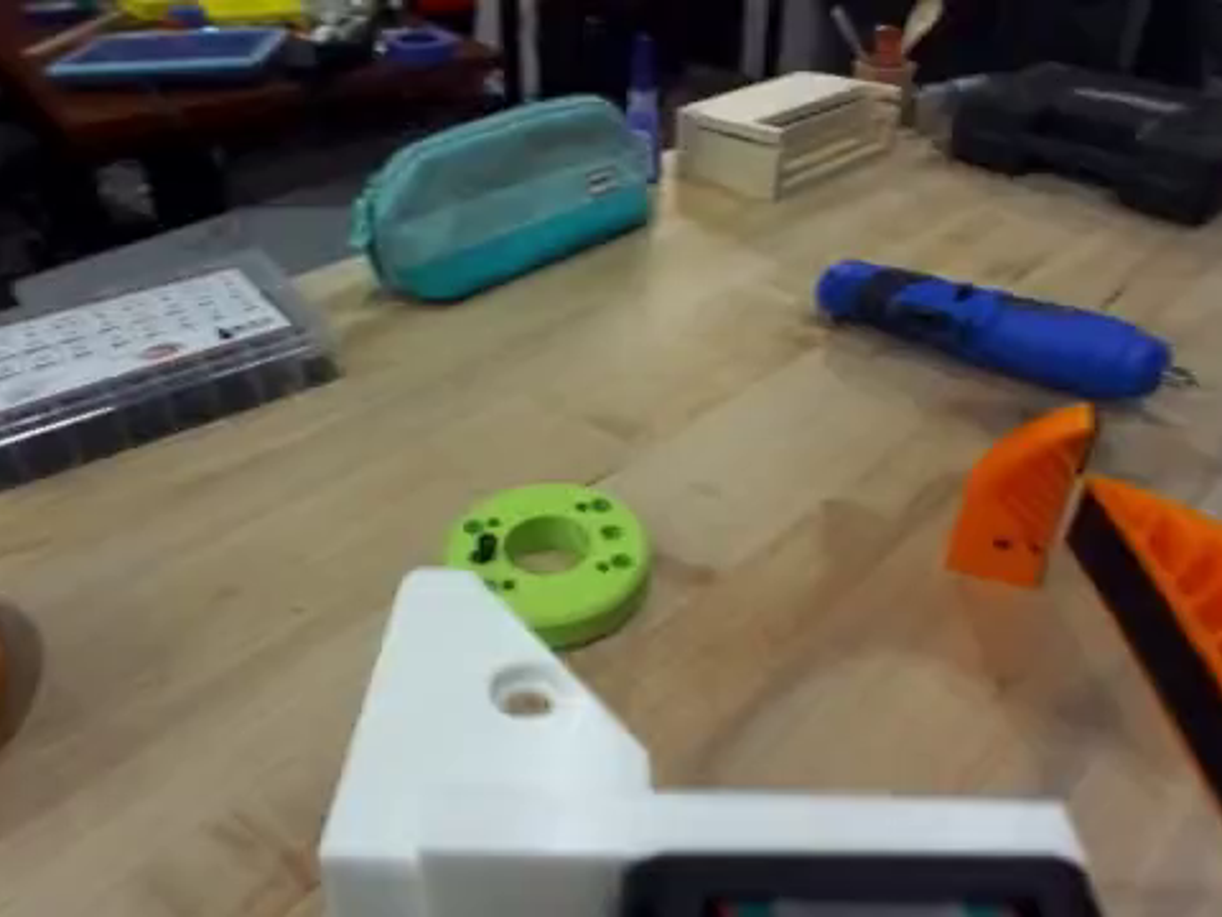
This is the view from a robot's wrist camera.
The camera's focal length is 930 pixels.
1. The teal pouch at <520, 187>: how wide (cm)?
10.2
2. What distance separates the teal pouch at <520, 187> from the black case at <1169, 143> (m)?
0.511
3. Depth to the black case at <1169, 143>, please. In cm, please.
73.0
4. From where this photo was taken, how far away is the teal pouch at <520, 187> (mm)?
650
